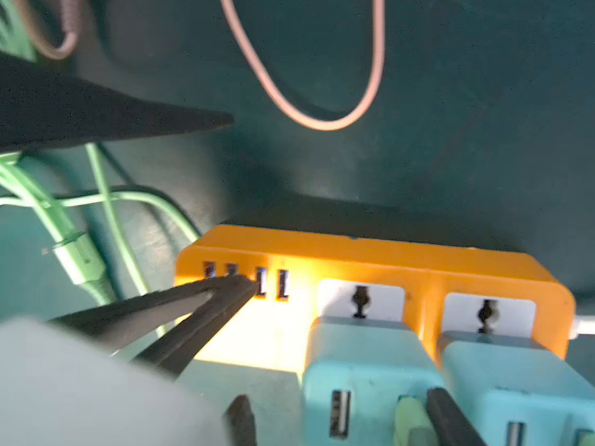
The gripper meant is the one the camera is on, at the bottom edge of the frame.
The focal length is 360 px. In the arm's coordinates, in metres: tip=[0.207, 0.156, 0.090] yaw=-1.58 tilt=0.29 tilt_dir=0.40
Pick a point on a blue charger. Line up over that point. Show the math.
Blue charger: pixel (350, 367)
Spot straight below the gripper: (334, 415)
Error right in the image ≈ 0.004 m
Error up in the image ≈ 0.011 m
Image right, in the arm's axes = (cos(yaw), sin(yaw)) = (cos(-1.58), sin(-1.58)) = (-0.009, -1.000)
Image up, in the arm's axes = (-sin(yaw), cos(yaw)) = (1.000, -0.009)
Move = error right × image right + error up × image up = 0.004 × (-0.009, -1.000) + 0.011 × (1.000, -0.009) = (0.011, -0.004) m
Target = tip + move = (0.207, 0.156) + (0.011, -0.004) = (0.218, 0.152) m
Distance to move = √(0.011² + (-0.004)²) = 0.012 m
Already lined up (within 0.02 m)? 0.012 < 0.02, so yes
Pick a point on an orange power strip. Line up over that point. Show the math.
Orange power strip: pixel (371, 254)
Spot straight below the gripper: (334, 415)
Error right in the image ≈ 0.009 m
Error up in the image ≈ 0.028 m
Image right, in the arm's axes = (cos(yaw), sin(yaw)) = (cos(-1.58), sin(-1.58)) = (-0.009, -1.000)
Image up, in the arm's axes = (-sin(yaw), cos(yaw)) = (1.000, -0.009)
Move = error right × image right + error up × image up = 0.009 × (-0.009, -1.000) + 0.028 × (1.000, -0.009) = (0.028, -0.009) m
Target = tip + move = (0.207, 0.156) + (0.028, -0.009) = (0.235, 0.147) m
Distance to move = √(0.028² + (-0.009)²) = 0.029 m
Already lined up (within 0.02 m)? 0.029 ≥ 0.02, so no
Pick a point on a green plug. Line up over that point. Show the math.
Green plug: pixel (415, 445)
Spot straight below the gripper: (334, 415)
Error right in the image ≈ 0.020 m
Error up in the image ≈ 0.006 m (as if seen from straight overhead; perspective puts the point's pixel below the landing spot)
Image right, in the arm's axes = (cos(yaw), sin(yaw)) = (cos(-1.58), sin(-1.58)) = (-0.009, -1.000)
Image up, in the arm's axes = (-sin(yaw), cos(yaw)) = (1.000, -0.009)
Move = error right × image right + error up × image up = 0.020 × (-0.009, -1.000) + 0.006 × (1.000, -0.009) = (0.006, -0.020) m
Target = tip + move = (0.207, 0.156) + (0.006, -0.020) = (0.213, 0.136) m
Distance to move = √(0.006² + (-0.020)²) = 0.021 m
Already lined up (within 0.02 m)? 0.021 ≥ 0.02, so no
